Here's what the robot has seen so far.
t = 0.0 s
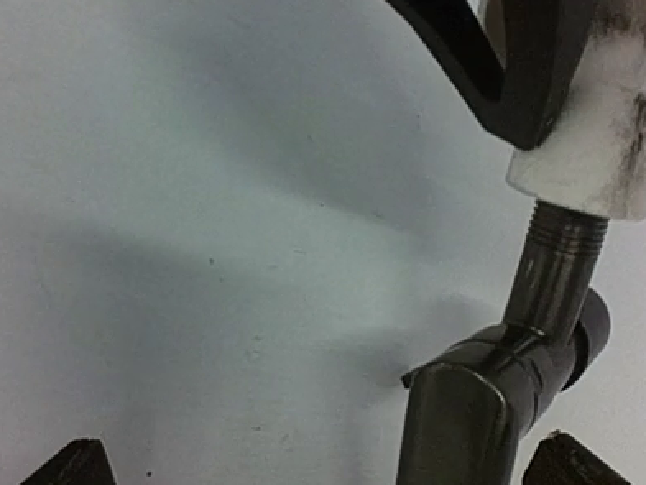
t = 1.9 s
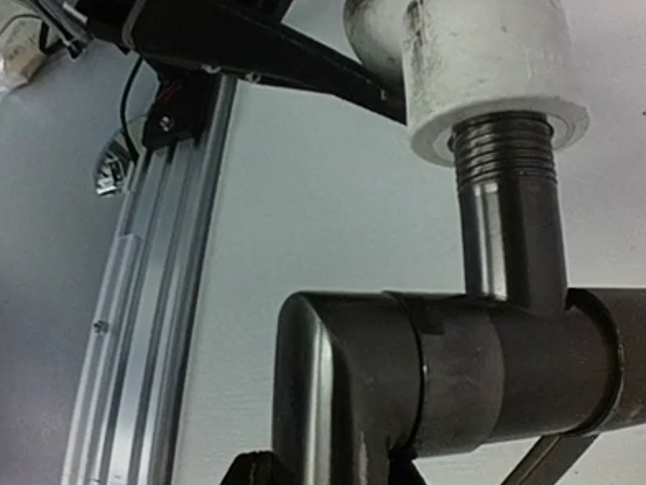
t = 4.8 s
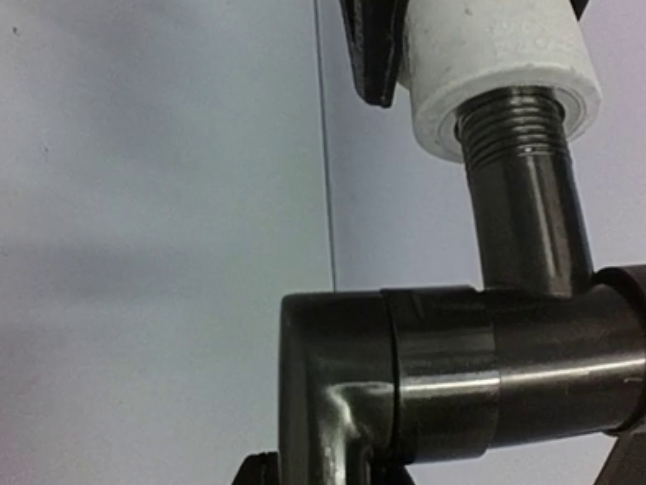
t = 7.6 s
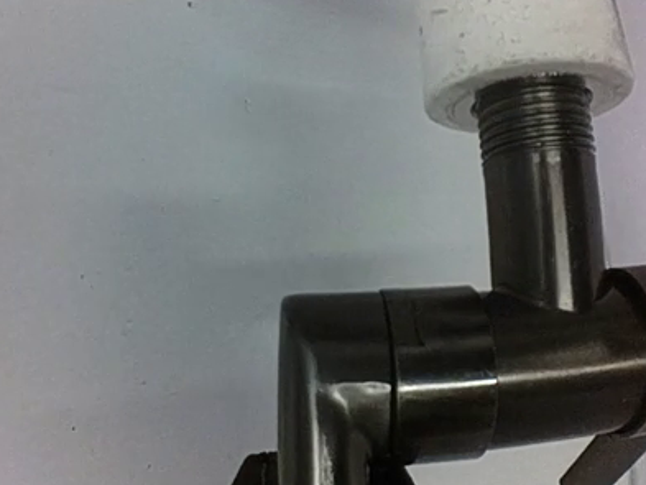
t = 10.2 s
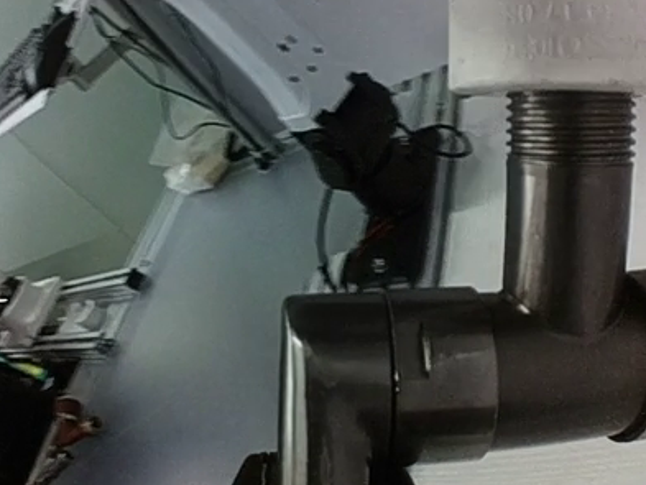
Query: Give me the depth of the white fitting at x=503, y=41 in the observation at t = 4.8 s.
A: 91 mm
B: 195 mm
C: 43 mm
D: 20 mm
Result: A
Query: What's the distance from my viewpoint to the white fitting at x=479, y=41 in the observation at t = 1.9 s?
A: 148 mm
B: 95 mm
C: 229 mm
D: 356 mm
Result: B
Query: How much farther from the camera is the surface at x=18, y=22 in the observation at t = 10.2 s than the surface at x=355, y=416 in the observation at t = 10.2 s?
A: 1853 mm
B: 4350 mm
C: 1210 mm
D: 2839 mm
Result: C
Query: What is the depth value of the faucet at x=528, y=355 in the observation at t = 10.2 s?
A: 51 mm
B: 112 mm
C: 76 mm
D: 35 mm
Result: C
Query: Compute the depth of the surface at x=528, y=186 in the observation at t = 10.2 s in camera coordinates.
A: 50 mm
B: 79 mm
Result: B
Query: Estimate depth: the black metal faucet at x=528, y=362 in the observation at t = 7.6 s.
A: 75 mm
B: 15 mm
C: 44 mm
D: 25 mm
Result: A
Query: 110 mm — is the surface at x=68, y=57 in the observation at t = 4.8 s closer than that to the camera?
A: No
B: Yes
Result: A
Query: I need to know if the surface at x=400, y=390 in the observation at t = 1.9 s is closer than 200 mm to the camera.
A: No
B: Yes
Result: B
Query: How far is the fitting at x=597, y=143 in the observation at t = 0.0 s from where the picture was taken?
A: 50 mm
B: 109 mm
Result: B
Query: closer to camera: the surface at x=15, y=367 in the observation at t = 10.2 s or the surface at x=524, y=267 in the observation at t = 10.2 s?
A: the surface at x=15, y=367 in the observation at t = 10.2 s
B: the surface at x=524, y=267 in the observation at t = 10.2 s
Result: B
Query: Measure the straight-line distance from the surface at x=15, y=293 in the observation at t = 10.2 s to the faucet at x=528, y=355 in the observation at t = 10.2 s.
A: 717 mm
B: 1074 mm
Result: B
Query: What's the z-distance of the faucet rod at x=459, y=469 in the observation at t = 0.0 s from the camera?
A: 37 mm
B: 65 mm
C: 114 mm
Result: C
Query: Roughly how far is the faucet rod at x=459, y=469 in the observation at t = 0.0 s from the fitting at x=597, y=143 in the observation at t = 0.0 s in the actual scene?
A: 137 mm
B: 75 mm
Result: B
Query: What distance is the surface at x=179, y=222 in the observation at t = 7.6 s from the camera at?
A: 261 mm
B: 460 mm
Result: A
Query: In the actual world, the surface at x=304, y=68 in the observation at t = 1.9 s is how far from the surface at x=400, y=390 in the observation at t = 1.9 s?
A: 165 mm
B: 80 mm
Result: B
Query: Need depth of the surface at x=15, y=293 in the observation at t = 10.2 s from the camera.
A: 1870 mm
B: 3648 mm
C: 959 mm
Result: C
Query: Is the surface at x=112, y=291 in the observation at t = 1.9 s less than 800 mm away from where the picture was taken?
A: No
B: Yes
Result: B
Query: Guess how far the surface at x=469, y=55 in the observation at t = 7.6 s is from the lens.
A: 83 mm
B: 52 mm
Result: A
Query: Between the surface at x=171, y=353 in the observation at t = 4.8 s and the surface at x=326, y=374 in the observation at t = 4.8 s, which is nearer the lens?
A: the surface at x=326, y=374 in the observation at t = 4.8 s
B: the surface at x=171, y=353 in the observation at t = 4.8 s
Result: A
